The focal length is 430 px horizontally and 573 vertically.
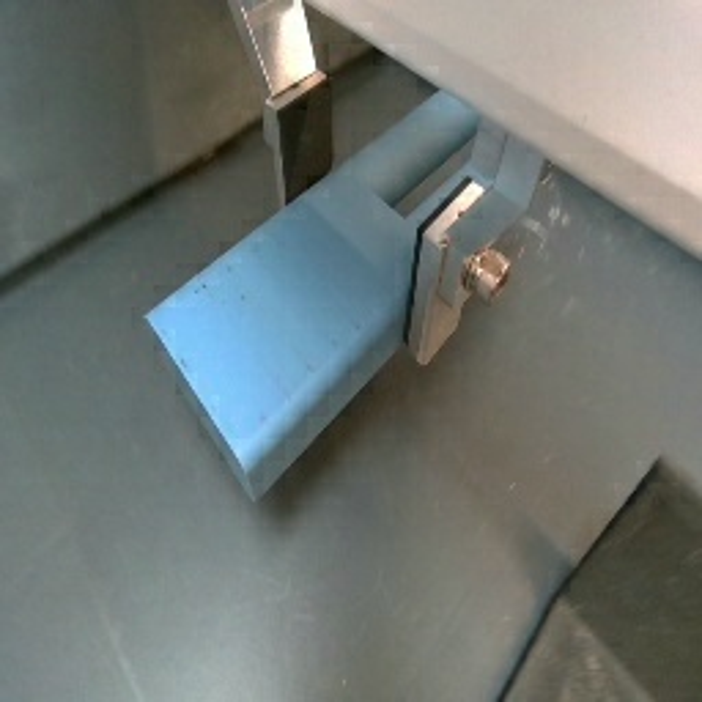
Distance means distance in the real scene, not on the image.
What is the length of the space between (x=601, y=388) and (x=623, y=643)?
0.241 ft

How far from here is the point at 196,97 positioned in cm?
21.0

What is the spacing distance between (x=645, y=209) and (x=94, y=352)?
179 millimetres

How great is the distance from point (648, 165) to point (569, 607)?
0.102 metres

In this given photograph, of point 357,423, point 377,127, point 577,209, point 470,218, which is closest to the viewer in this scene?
point 470,218

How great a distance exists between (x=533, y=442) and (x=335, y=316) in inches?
3.28

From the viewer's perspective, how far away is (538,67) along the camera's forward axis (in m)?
0.064

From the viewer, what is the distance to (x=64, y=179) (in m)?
0.184

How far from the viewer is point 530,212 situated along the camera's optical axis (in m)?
0.210

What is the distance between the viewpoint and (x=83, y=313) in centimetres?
17.7

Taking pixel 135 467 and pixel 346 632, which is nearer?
pixel 346 632

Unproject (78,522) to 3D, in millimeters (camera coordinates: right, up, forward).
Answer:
(-87, -42, 139)

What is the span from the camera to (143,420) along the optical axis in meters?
0.156

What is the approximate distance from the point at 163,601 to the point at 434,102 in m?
0.174

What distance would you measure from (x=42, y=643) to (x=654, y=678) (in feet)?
0.561

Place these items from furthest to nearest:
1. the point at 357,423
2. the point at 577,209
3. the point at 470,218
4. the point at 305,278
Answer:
1. the point at 577,209
2. the point at 357,423
3. the point at 305,278
4. the point at 470,218

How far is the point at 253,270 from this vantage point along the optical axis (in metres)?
0.135

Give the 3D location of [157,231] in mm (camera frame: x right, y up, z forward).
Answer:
(-86, 42, 199)

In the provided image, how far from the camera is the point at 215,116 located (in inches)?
8.47

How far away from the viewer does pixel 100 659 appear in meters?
0.122

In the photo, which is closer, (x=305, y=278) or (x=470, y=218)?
(x=470, y=218)

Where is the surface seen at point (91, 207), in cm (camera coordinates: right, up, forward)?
(-11.2, 4.8, 19.0)

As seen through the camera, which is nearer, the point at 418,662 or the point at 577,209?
the point at 418,662
